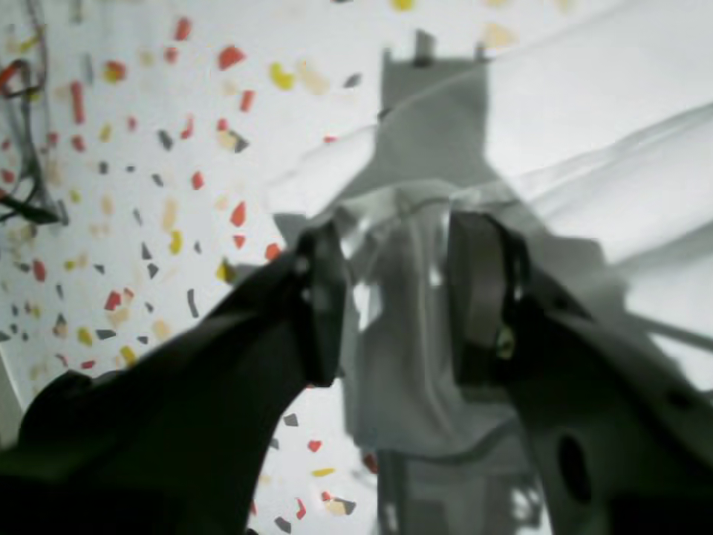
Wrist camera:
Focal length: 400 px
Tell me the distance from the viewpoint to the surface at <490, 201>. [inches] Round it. 5 inches from the camera.
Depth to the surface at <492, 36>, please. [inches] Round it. Looks like 5 inches.
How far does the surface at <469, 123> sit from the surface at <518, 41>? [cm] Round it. 3 centimetres or so.
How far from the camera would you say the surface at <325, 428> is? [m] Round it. Its depth is about 0.20 metres.
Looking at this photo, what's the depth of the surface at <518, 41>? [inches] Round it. 5 inches or so.
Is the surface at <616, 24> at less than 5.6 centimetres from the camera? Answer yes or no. No.
